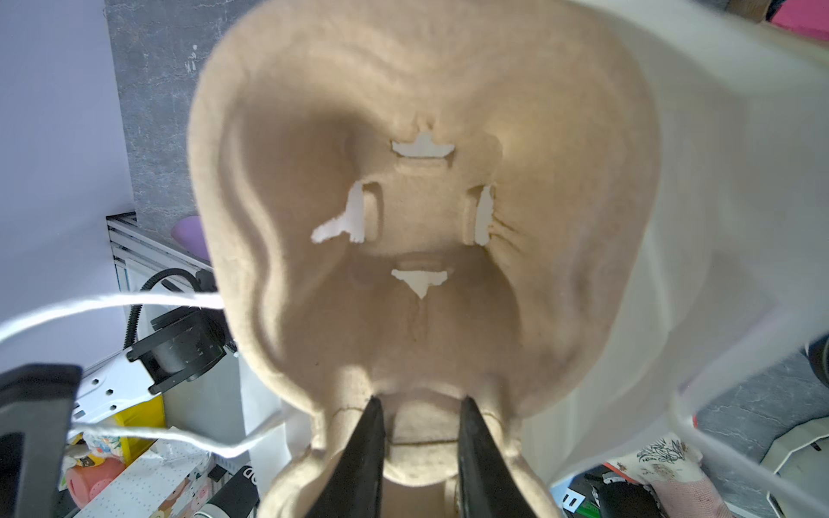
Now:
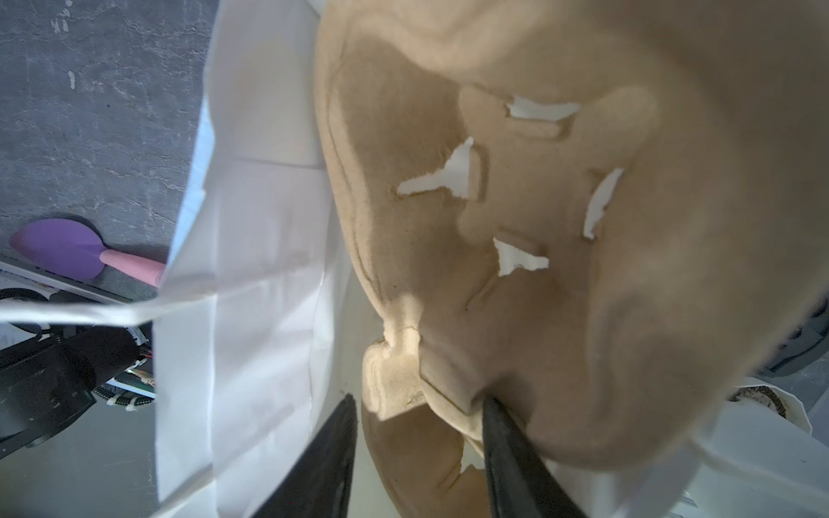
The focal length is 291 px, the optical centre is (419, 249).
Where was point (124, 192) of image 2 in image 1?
hidden
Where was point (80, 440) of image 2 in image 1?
[219, 379]
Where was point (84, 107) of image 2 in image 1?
hidden
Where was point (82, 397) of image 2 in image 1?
[216, 349]
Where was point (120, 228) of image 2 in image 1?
hidden
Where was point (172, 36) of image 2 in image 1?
hidden
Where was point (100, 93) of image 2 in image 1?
hidden
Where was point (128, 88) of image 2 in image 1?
hidden
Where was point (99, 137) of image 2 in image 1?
hidden
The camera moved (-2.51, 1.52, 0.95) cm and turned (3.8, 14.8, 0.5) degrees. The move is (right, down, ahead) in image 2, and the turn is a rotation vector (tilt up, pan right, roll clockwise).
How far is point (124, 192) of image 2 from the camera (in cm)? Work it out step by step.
In image 1: hidden, so can't triangulate
Depth ~ 34.5 cm
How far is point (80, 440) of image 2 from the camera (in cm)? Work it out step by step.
In image 1: (219, 379)
Lens distortion: small, but non-square pixels can throw off triangulation
Depth ~ 43.8 cm
